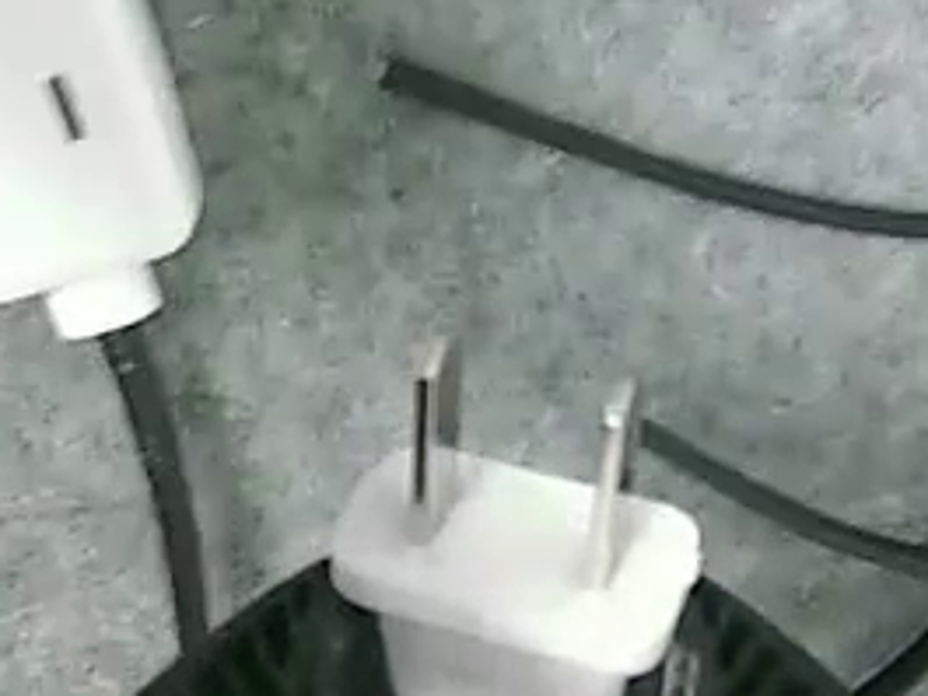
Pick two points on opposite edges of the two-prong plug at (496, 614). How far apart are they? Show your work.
True size ≈ 2.3 cm
Edges: (336, 532), (626, 681)
Apparent size = sqrt((626 - 336)^2 + (681 - 532)^2) = 326 px
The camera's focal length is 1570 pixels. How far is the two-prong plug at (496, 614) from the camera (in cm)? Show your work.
Distance = focal length * true size / apparent size = 1570 * 2.3 / 326 = 11.1 cm
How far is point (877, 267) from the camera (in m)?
0.202
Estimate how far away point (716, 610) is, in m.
0.118
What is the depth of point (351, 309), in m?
0.193
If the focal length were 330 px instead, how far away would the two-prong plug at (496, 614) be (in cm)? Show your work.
Distance = focal length * true size / apparent size = 330 * 2.3 / 326 = 2.3 cm
